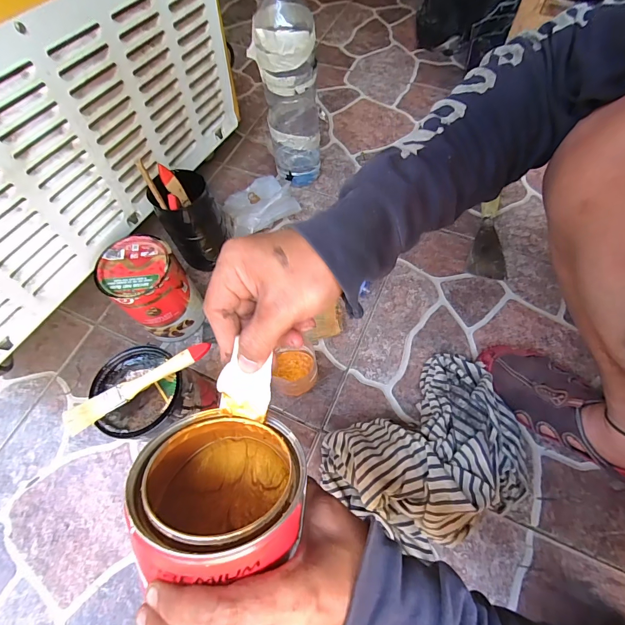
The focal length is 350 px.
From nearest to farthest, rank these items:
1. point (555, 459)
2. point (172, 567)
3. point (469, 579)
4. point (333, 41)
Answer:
point (172, 567) < point (469, 579) < point (555, 459) < point (333, 41)

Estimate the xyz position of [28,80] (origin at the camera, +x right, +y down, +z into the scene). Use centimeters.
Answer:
(-28.2, -23.0, 34.5)

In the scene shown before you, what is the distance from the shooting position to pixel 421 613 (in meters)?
0.196

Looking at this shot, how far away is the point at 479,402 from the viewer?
0.415 metres

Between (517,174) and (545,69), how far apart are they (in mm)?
68

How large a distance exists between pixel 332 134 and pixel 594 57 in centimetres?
59.4

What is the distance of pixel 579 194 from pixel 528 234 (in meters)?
0.435

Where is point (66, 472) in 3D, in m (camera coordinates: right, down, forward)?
(-0.339, 0.220, 0.480)

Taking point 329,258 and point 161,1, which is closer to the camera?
point 329,258

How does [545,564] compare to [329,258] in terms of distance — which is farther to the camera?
[545,564]

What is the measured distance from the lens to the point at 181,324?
20.68 inches

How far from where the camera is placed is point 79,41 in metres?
0.372

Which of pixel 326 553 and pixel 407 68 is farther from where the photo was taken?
pixel 407 68

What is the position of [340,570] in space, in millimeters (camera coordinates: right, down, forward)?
(16, 151, 204)

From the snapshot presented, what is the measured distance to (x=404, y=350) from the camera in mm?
523

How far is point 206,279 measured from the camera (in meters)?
0.607

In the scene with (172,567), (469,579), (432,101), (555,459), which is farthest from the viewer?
(432,101)

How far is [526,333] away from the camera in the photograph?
1.740 ft

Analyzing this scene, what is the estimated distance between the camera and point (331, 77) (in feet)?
2.808

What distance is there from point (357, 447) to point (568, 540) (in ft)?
0.906

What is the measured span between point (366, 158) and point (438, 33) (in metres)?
0.512

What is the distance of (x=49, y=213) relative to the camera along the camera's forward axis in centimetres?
41.3

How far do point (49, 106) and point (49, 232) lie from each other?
13.9 cm
